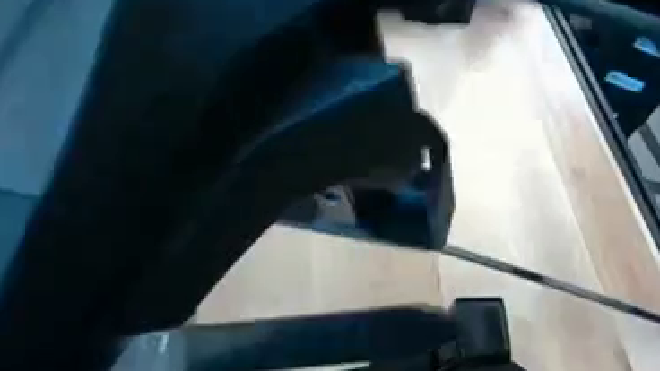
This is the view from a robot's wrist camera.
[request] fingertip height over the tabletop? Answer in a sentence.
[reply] The drop is 7.6 cm.
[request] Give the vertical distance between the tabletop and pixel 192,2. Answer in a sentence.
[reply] Its height is 12.9 cm.
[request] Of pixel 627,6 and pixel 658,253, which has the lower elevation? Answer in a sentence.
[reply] Pixel 658,253 is lower.
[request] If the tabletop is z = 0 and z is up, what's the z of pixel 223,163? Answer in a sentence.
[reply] Its height is 10.8 cm.
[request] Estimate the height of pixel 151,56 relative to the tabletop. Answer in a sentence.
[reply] Its height is 12.5 cm.
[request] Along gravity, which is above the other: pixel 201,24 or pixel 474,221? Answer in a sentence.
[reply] Pixel 201,24 is higher.
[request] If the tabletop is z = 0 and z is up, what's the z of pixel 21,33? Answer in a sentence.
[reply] It's 12.6 cm up.
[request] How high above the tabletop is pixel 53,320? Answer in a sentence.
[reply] Its height is 10.1 cm.
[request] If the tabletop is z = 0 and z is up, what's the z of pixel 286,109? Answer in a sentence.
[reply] Its height is 11.4 cm.
